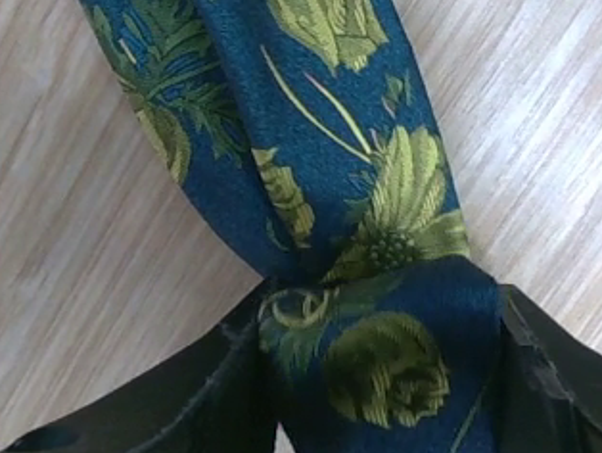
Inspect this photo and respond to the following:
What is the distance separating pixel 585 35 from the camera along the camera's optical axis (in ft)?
0.450

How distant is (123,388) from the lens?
3.77 inches

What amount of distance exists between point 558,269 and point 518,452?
0.054 metres

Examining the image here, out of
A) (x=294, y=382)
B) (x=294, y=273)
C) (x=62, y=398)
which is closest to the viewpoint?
(x=294, y=382)

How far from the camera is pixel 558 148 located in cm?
14.4

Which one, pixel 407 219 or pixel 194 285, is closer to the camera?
pixel 407 219

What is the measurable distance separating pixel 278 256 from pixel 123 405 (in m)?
0.057

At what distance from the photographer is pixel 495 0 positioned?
136 mm

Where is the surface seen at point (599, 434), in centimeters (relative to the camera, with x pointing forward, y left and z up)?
(6.9, -2.8, -2.0)

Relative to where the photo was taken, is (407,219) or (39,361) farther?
(39,361)

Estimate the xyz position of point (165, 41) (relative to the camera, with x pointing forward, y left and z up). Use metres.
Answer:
(0.133, 0.023, 0.032)

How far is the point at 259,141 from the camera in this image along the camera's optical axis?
0.426ft

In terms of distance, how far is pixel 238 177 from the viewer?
137 mm

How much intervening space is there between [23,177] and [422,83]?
0.253 feet

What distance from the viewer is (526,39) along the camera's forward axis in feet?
0.452

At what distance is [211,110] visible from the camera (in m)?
0.135

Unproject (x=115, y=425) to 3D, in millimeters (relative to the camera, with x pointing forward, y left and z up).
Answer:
(82, 19, -20)

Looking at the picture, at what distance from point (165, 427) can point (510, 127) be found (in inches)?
3.65

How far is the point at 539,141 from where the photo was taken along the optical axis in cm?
14.4

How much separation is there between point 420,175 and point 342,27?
0.029m

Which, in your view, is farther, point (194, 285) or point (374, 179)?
point (194, 285)

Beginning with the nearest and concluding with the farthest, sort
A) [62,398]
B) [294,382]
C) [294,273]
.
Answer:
[294,382] → [294,273] → [62,398]

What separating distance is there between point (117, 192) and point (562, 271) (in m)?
0.090
